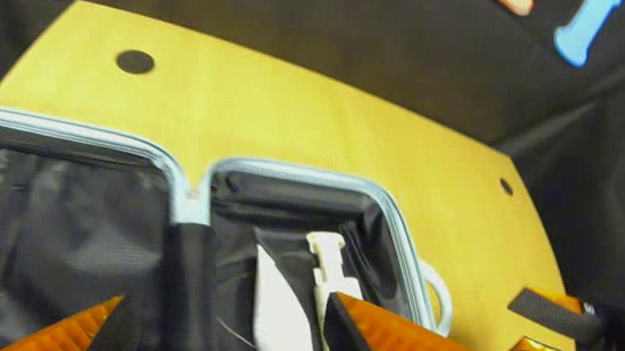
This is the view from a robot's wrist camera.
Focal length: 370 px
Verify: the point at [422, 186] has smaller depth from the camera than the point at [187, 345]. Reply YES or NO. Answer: NO
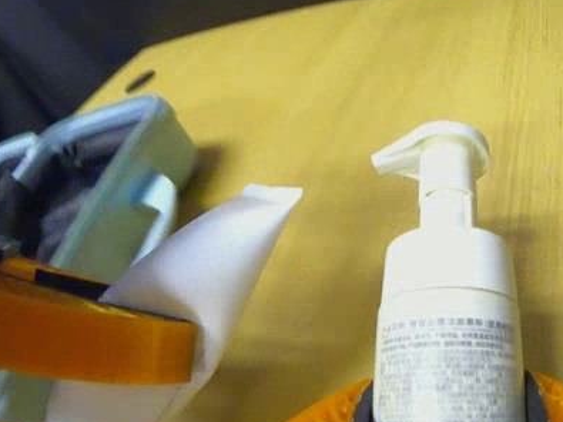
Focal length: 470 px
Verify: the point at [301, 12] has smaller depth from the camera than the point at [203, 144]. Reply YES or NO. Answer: NO
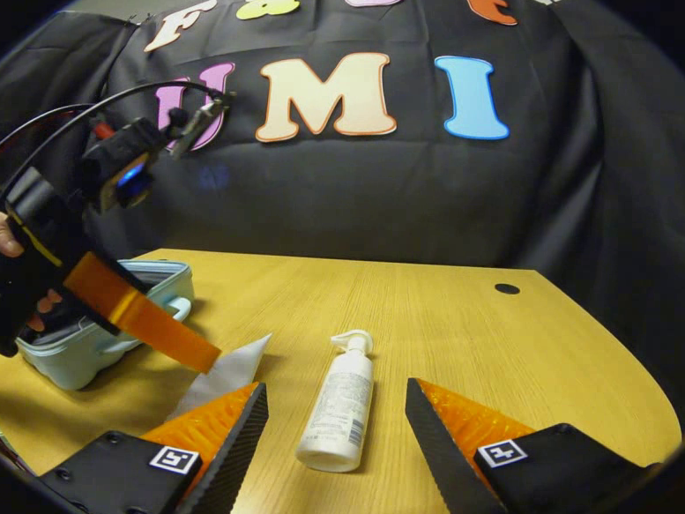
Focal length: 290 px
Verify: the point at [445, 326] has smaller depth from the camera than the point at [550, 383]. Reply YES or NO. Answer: NO
